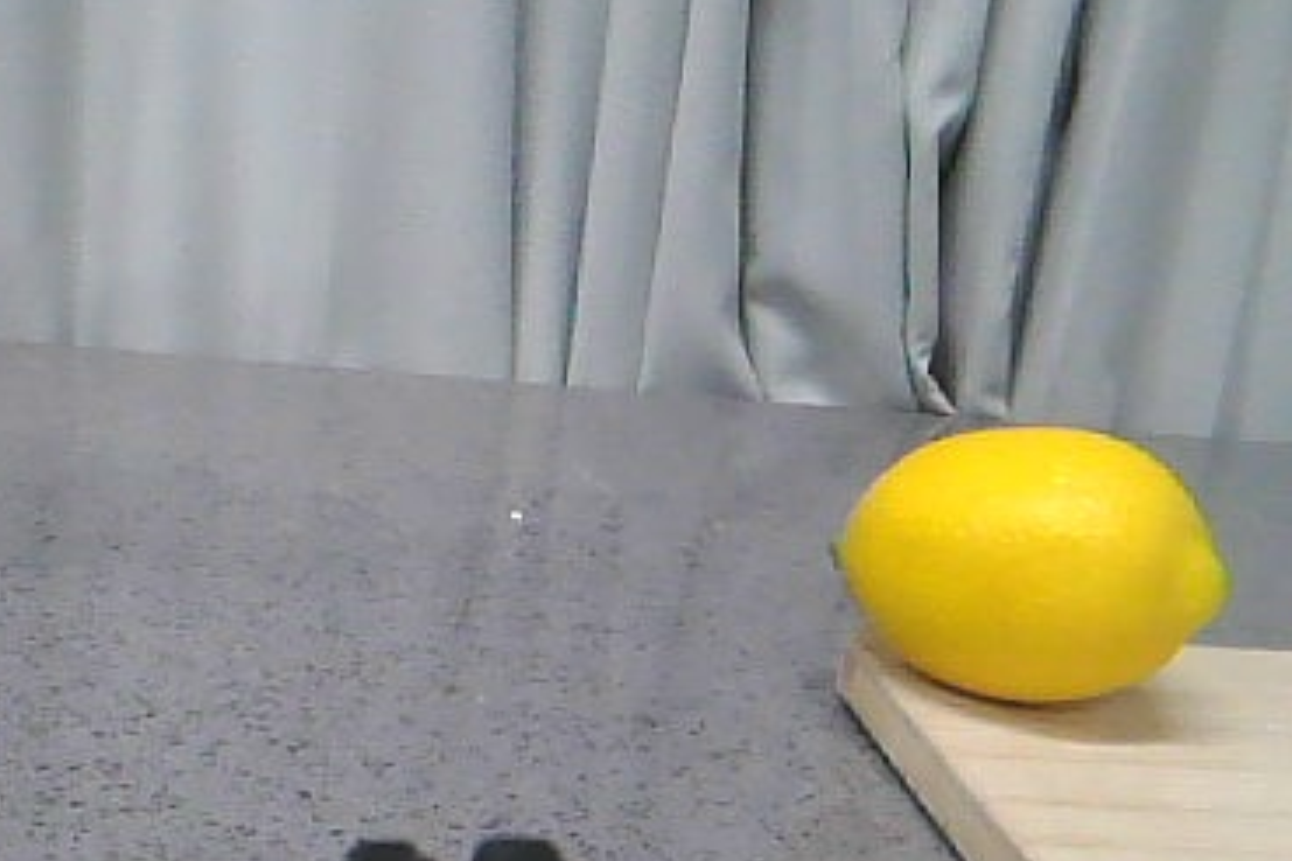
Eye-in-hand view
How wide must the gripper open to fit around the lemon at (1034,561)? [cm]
8.6
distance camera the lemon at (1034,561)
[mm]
395
